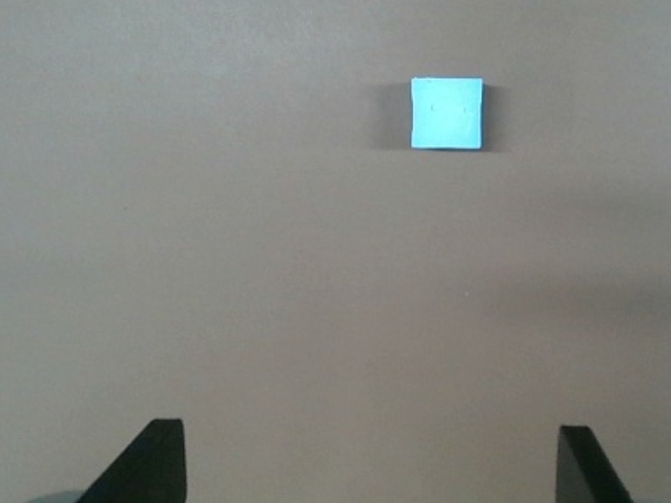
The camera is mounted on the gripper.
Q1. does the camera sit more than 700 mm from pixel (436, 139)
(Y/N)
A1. N

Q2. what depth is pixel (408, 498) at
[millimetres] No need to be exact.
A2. 688

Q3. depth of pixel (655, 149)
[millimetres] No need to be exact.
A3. 568

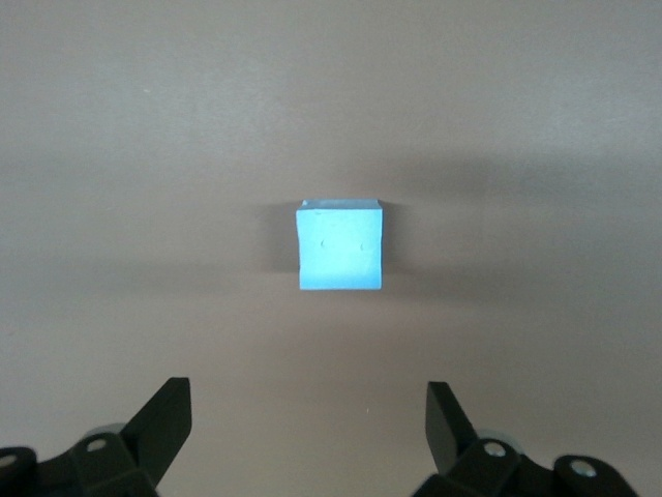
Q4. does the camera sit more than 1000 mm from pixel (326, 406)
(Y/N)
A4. N

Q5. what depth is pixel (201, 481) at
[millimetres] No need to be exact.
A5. 419

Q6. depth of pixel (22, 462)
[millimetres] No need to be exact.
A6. 96

